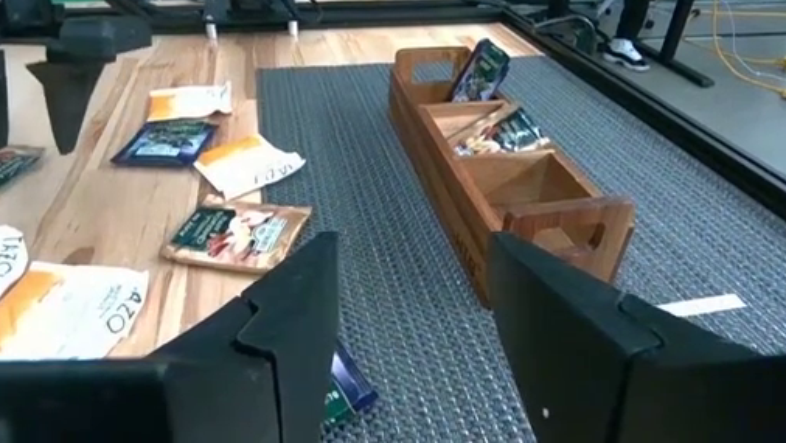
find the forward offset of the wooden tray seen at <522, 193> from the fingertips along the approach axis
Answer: Approx. 217 mm.
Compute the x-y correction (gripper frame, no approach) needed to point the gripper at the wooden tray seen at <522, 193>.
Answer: Right: 91 mm and down: 82 mm.
